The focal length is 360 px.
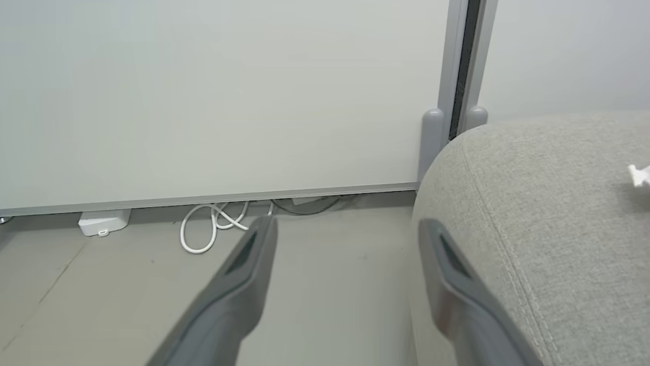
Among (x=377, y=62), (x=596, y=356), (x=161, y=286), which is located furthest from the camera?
(x=161, y=286)

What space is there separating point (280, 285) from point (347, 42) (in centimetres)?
43.8

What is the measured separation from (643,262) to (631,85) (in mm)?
609

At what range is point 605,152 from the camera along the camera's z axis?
0.938ft

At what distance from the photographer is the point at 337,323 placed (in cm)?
58.6

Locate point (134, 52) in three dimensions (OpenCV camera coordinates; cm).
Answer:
(-30.7, -21.0, 61.1)

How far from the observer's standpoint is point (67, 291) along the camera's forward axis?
0.696 metres

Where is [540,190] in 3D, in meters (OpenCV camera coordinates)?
(0.168, 0.006, 0.268)

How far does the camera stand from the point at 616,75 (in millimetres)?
606

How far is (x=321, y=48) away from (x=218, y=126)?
0.237 metres

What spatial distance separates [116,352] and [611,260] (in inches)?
26.76

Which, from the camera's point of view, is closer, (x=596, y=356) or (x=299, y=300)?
(x=596, y=356)

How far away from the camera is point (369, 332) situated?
0.566m

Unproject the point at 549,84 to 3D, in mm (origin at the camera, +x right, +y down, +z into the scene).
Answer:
(405, -179, 627)

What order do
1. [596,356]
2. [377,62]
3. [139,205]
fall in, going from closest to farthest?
1. [596,356]
2. [377,62]
3. [139,205]

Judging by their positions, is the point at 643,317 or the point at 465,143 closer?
the point at 643,317

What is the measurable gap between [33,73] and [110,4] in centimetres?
19.8

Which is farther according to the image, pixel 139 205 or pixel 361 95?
pixel 139 205

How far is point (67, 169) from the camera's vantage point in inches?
29.37

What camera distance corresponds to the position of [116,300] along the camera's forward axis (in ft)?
2.197

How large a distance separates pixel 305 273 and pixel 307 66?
0.373m

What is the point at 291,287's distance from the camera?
65.7 cm

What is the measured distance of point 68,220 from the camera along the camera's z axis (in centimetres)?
88.0
